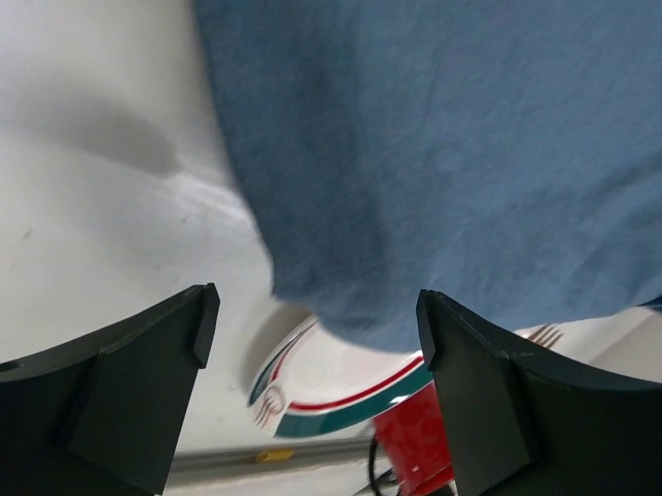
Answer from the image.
1. Along the approach direction, how far is the cloth seen at [462, 149] past the fingertips?
The cloth seen at [462, 149]: 91 mm.
2. Would you say the cloth seen at [462, 149] is left or right of the gripper?
Right.
3. distance from fingertips to the plate seen at [321, 384]?
About 209 mm.
